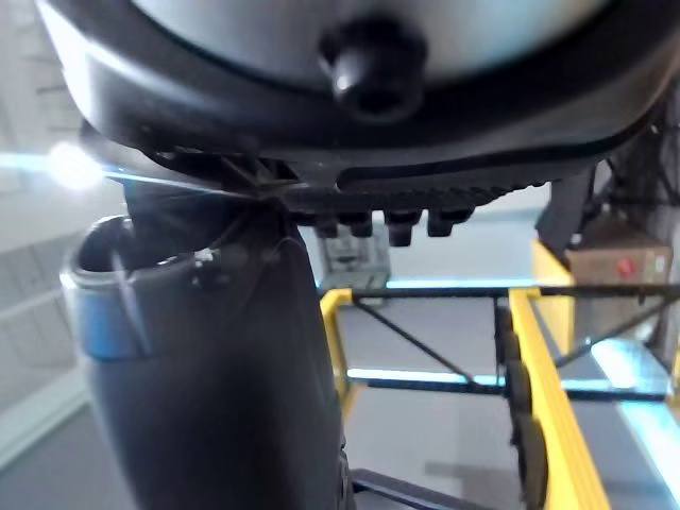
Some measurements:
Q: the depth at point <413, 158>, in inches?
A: 2 in.
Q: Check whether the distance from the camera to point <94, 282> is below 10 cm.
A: Yep.
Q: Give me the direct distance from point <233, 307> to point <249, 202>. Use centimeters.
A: 2 cm.
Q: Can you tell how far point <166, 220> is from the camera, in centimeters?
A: 7 cm.
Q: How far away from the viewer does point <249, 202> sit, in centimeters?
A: 7 cm.
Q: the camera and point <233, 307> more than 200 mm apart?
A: Nope.
